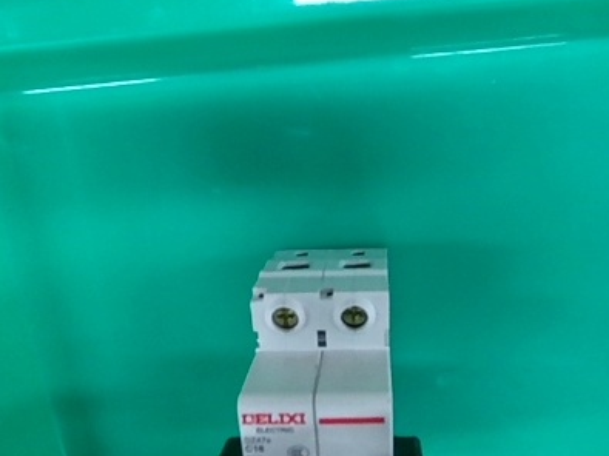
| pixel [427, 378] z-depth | 19.8 cm |
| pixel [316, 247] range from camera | 19.0 cm |
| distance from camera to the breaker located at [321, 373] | 14.5 cm |
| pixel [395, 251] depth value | 18.7 cm |
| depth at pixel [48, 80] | 18.3 cm |
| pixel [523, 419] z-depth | 19.7 cm |
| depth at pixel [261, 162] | 18.5 cm |
